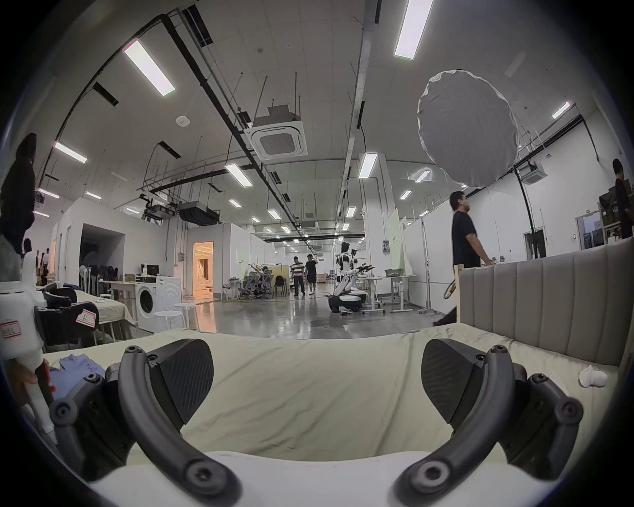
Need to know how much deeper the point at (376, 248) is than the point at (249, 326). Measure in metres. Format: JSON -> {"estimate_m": 3.13}
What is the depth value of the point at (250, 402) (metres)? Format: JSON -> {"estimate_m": 0.40}
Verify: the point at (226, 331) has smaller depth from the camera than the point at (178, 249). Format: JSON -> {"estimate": true}
